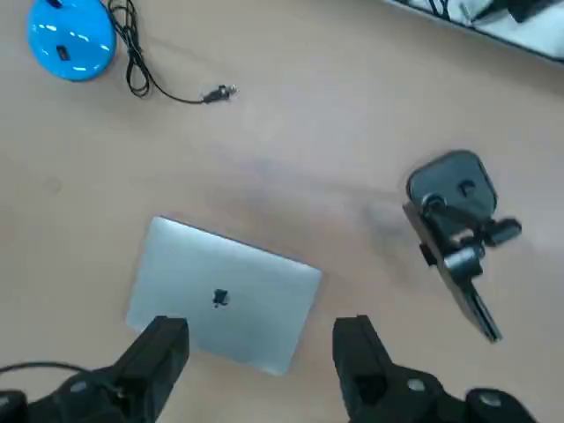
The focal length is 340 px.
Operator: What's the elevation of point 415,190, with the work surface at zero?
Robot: Its height is 15 mm.
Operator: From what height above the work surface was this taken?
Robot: The camera is at 572 mm.
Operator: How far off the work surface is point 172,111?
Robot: Its height is 0 mm.
